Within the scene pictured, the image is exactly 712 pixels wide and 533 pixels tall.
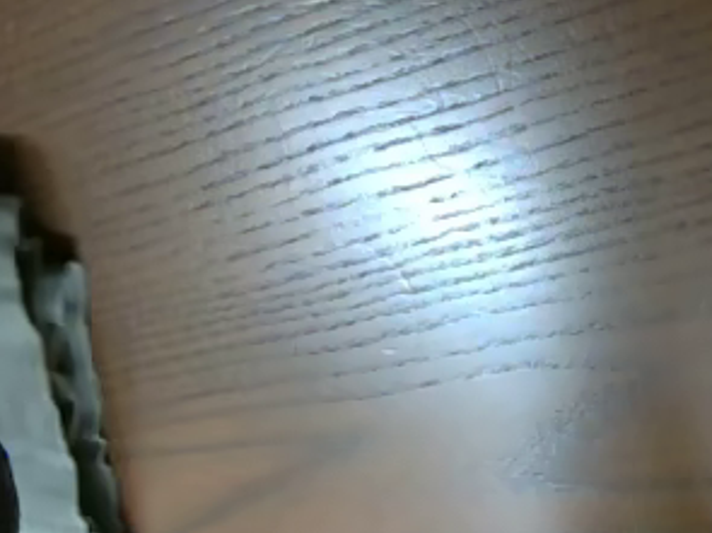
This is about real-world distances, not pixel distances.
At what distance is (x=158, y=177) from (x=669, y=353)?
13.7cm

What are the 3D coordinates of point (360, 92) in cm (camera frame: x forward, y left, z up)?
(16.9, -0.1, 3.8)

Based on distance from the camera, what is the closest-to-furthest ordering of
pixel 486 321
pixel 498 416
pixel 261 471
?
pixel 486 321 → pixel 498 416 → pixel 261 471

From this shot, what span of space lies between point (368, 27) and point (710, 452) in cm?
15.7

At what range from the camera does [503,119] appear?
16.9 centimetres

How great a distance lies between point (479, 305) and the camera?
0.659 ft

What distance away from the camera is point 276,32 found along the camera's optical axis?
0.534 feet

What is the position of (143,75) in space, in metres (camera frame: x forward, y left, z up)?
(0.173, 0.047, 0.042)

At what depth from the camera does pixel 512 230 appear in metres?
0.186

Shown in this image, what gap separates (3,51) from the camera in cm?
17.3

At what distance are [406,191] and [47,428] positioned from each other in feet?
0.467

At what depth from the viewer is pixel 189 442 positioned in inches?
9.70

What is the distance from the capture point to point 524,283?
0.639 feet

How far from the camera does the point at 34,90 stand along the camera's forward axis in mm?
178

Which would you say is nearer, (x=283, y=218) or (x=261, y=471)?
(x=283, y=218)

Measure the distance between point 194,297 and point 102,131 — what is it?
0.168 ft

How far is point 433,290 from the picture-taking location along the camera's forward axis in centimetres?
20.0

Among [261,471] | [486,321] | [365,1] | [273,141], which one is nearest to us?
[365,1]

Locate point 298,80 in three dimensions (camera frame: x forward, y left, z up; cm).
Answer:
(16.9, 1.2, 4.0)

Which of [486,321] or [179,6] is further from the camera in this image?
[486,321]

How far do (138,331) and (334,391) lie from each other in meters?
0.057

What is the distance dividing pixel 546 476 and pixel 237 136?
13.8 centimetres

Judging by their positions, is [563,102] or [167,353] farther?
[167,353]
